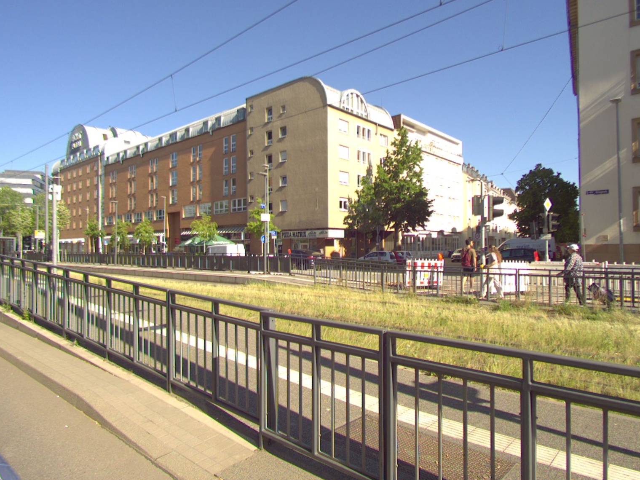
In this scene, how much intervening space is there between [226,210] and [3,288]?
157ft

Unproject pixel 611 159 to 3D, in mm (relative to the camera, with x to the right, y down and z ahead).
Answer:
(14076, -3803, 20527)

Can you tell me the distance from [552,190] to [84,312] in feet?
179

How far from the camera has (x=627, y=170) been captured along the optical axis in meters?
20.1

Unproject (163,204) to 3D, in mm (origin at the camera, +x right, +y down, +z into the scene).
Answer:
(-24681, -5483, 65893)

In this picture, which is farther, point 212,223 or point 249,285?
point 212,223

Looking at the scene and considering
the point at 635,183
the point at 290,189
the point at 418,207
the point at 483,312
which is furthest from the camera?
the point at 290,189

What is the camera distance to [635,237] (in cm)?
1989

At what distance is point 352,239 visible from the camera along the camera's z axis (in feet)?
171

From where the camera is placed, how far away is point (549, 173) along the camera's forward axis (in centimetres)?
5277

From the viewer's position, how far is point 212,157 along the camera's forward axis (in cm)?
5734

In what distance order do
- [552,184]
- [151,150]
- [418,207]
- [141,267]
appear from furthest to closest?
1. [151,150]
2. [552,184]
3. [418,207]
4. [141,267]

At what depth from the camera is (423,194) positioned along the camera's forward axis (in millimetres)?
43055

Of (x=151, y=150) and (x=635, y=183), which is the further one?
(x=151, y=150)

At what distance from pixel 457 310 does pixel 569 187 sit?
162 ft

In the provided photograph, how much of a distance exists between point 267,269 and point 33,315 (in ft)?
42.6

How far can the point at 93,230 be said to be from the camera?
228 ft

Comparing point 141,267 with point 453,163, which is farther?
point 453,163

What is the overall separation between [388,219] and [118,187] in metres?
55.4

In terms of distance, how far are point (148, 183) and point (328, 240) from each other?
1534 inches

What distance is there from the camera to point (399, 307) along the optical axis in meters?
10.9

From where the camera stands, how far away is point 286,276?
1867 centimetres

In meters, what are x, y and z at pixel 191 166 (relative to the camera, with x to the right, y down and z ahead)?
(-18.71, -10.38, 60.79)
